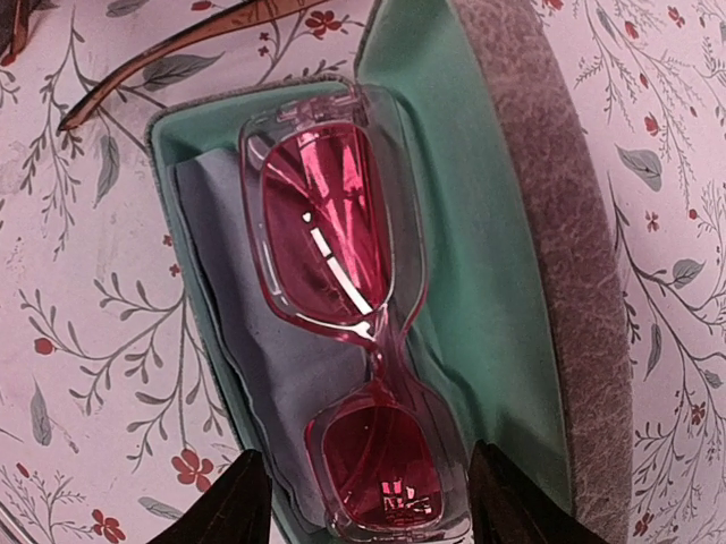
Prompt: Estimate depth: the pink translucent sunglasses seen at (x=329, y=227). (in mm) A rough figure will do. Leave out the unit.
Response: 103

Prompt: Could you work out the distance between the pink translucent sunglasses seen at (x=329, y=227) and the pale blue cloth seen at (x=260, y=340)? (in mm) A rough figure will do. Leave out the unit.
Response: 42

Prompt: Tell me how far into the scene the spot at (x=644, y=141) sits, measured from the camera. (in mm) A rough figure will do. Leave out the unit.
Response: 145

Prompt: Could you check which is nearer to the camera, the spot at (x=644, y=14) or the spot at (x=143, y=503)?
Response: spot at (x=143, y=503)

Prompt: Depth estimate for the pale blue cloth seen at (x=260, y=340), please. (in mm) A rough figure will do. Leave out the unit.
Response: 114

